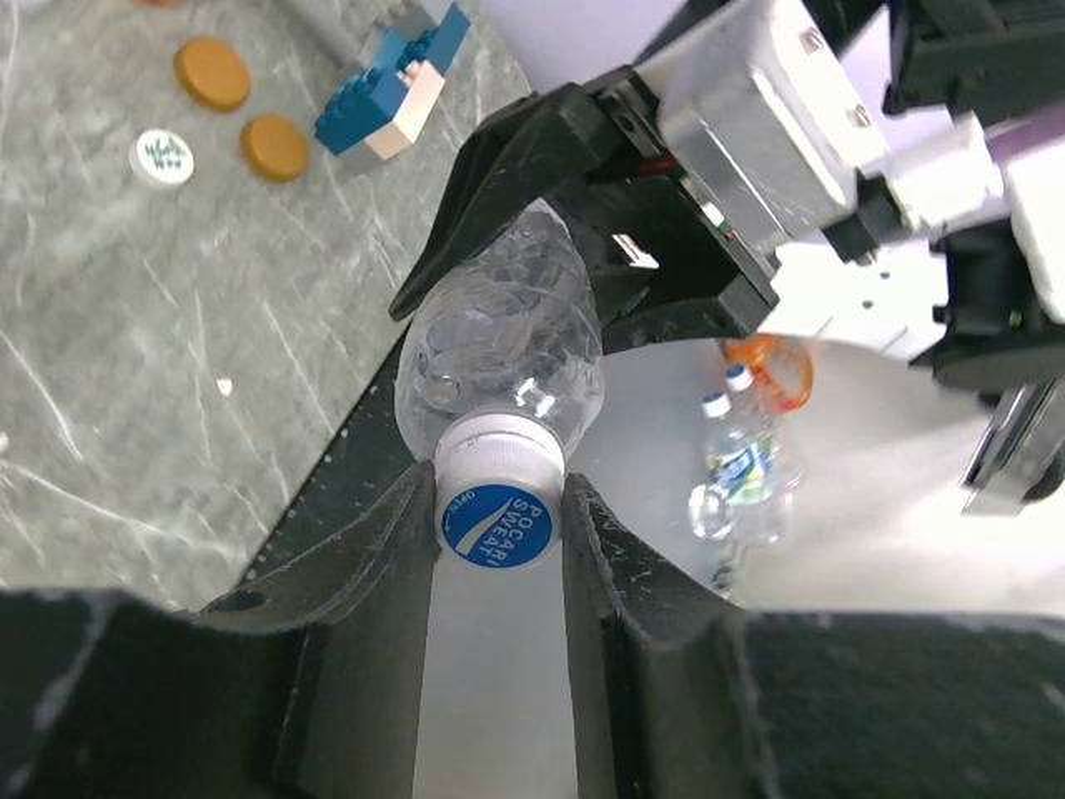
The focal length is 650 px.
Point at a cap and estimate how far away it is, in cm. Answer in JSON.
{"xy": [501, 461], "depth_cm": 13.6}
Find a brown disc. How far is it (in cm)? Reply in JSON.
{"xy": [208, 67], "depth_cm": 37.4}
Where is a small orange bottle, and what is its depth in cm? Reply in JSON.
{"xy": [777, 362], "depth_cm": 88.2}
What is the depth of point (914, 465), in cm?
93.0
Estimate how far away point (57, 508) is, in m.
0.306
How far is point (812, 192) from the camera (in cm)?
13.4
